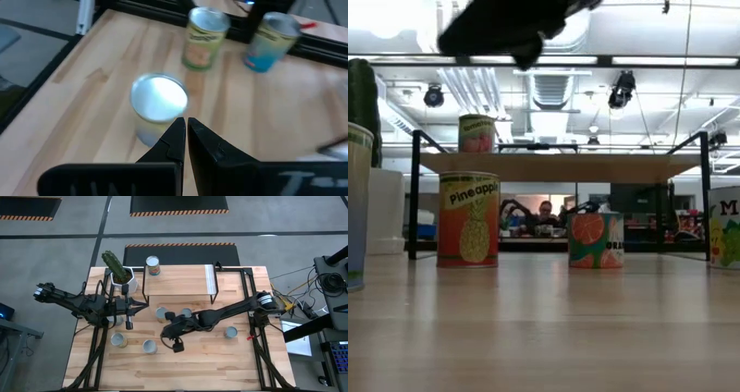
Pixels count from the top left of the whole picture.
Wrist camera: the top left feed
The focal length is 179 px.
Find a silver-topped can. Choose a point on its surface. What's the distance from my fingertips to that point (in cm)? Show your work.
Where the fingertips would meet: at (190, 128), depth ≈ 10.9 cm
Silver-topped can: at (158, 100), depth ≈ 19.6 cm
Ahead = object depth − fingertip depth = 19.6 − 10.9 = 8.7 cm
Right of the fingertips ≈ -2.7 cm
Down from the fingertips ≈ -1.5 cm
Straight-line distance = √(ahead² + right² + down²) = √(8.7² + (-2.7)² + (-1.5)²) = 9.2 cm
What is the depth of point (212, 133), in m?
0.083
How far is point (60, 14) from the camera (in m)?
1.574
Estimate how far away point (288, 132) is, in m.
0.307
